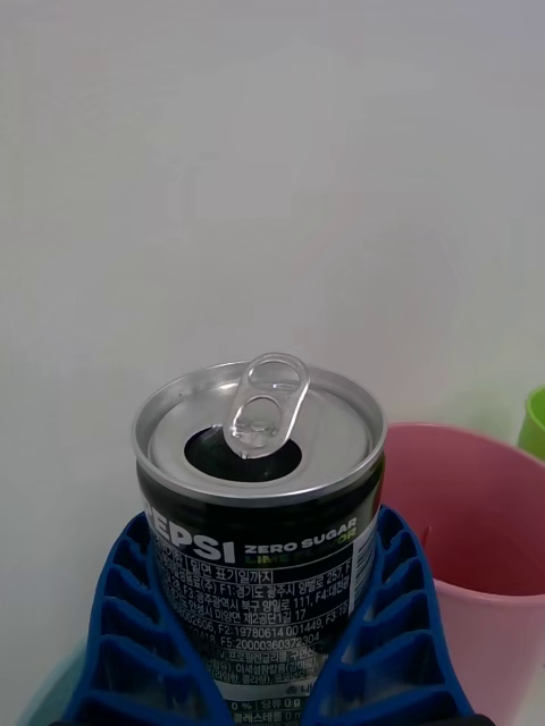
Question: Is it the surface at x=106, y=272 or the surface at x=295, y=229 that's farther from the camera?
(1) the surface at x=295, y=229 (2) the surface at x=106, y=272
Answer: (1)

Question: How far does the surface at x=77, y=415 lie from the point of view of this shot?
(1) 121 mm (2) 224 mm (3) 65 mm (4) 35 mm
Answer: (2)

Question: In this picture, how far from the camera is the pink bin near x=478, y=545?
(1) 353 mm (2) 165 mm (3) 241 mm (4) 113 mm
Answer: (1)

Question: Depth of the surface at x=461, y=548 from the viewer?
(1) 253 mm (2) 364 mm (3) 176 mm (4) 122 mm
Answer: (2)

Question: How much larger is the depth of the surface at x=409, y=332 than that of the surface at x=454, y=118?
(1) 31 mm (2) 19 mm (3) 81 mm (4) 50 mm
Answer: (4)

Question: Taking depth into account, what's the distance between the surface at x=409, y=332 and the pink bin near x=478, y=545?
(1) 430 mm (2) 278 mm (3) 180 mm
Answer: (3)

